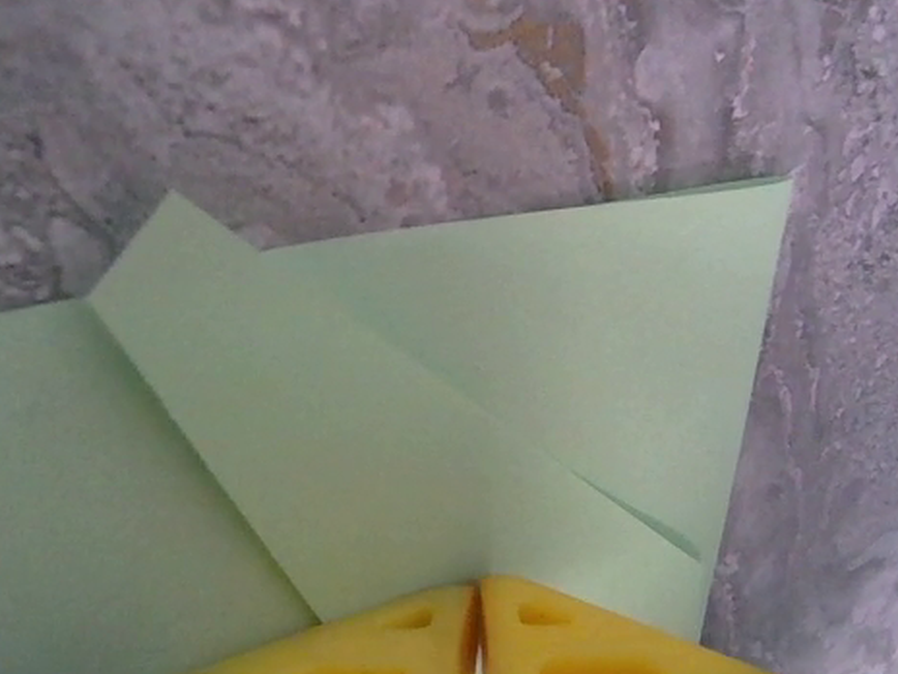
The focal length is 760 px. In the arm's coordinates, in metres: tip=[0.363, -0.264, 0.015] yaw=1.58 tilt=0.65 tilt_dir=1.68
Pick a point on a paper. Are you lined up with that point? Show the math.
Paper: at (119, 574)
Where the gripper would land if lowered straight down: (467, 618)
Offset right in the picture ≈ -0.036 m
Offset up in the picture ≈ 0.026 m
Picture right, in the arm's axes = (cos(yaw), sin(yaw)) = (cos(1.58), sin(1.58)) = (-0.009, 1.000)
Picture up, in the arm's axes = (-sin(yaw), cos(yaw)) = (-1.000, -0.009)
Move = offset right · picture right + offset up · picture up = -0.036 · (-0.009, 1.000) + 0.026 · (-1.000, -0.009) = (-0.026, -0.036) m
Goal = tip + move = (0.363, -0.264) + (-0.026, -0.036) = (0.337, -0.300) m
Length of the move = √((-0.026)² + (-0.036)²) = 0.044 m
Lined up (within 0.02 m)? 0.044 ≥ 0.02, so no
